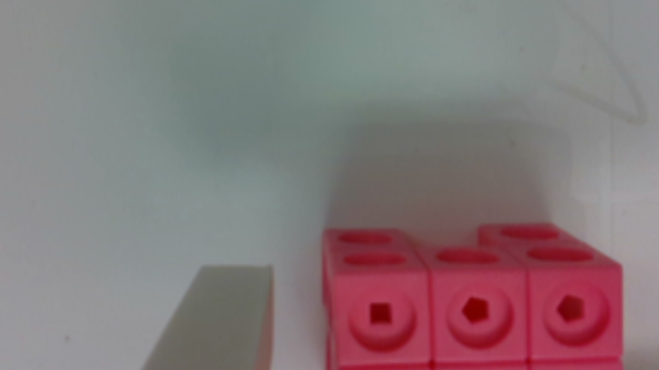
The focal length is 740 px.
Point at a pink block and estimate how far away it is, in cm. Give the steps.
Pixel: (477, 282)
Edges: (471, 248), (476, 361)
Size in pixels = √((476 - 471)² + (361 - 248)²) = 113 px
Actual size ≈ 2.5 cm
Distance = focal length × actual size / size in pixels = 740 × 2.5 / 113 = 16.4 cm
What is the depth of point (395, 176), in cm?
18.6
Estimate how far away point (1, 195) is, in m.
0.18
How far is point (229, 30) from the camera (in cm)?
18.3
